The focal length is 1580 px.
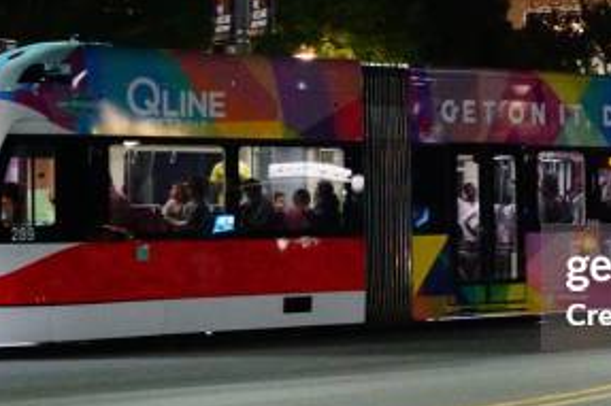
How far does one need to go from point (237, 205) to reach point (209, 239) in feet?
1.94

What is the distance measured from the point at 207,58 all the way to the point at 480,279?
4.75m

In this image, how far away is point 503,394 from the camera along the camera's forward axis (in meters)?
14.0

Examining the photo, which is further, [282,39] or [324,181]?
[282,39]

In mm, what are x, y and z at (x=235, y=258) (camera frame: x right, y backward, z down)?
(-817, -18635, 645)

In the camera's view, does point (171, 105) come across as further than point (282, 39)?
No

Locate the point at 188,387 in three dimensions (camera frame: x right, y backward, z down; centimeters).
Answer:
(-107, -1480, 171)

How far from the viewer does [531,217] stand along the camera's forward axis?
21.1m

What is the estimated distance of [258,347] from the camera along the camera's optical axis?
18.9 metres

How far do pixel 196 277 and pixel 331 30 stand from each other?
22.3 m

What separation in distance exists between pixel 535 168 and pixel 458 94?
1533 millimetres

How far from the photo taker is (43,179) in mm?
17403

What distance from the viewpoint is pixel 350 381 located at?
1513 cm

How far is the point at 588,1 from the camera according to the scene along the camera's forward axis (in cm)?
6497

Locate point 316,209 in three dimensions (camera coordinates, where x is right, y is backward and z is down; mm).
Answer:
(132, -19531, 78)

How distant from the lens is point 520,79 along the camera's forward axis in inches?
846

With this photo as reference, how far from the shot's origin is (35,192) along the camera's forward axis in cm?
1738

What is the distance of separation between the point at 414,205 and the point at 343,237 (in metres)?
1.20

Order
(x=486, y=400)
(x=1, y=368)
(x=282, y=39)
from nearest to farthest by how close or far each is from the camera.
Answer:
(x=486, y=400) < (x=1, y=368) < (x=282, y=39)

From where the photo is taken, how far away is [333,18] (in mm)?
39941

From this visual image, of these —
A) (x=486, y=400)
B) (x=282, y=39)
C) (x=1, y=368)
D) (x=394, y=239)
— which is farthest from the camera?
(x=282, y=39)

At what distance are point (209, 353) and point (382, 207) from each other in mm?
3267
